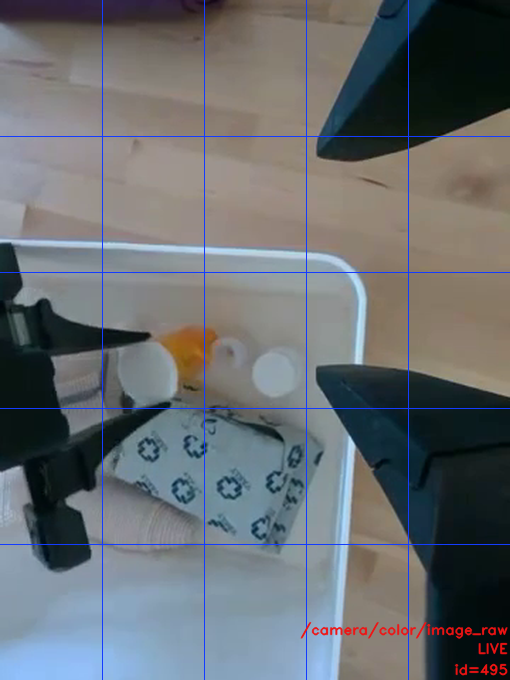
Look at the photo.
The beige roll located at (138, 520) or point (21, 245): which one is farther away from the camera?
The beige roll located at (138, 520)

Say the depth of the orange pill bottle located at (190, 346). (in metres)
0.371 m

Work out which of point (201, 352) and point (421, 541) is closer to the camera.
Point (421, 541)

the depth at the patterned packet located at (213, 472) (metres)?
0.432 m

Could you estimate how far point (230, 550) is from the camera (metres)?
0.466 m

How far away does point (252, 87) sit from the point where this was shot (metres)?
0.449 m

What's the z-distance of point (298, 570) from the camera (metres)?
0.448 m

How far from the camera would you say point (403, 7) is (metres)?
0.061 m

